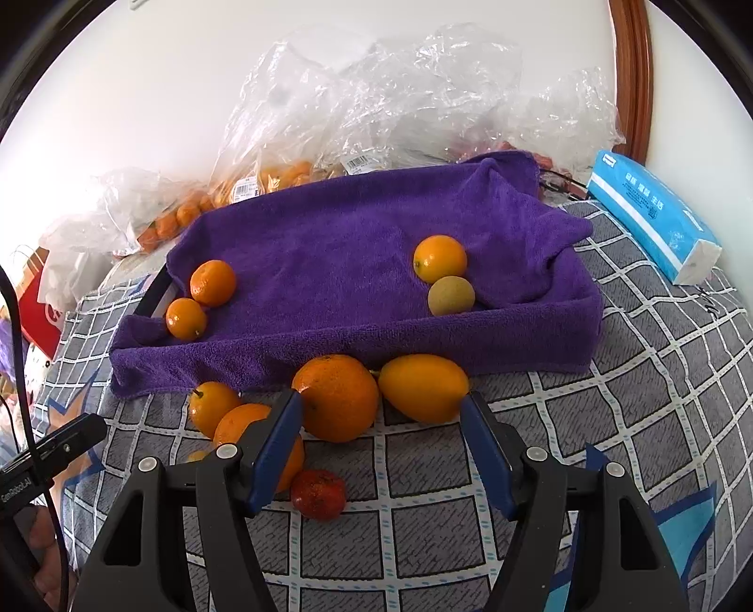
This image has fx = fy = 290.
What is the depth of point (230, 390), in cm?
13.5
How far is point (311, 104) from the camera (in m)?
0.294
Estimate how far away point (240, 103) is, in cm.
26.5
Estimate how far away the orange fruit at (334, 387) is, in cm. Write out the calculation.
Real span ≈ 4.0 cm
Opposite edges: (325, 355), (350, 440)
Apparent span = √((350 − 325)² + (440 − 355)²) = 89 px
Distance = focal length × real span / apparent span = 290 × 4.0 / 89 = 13.0 cm
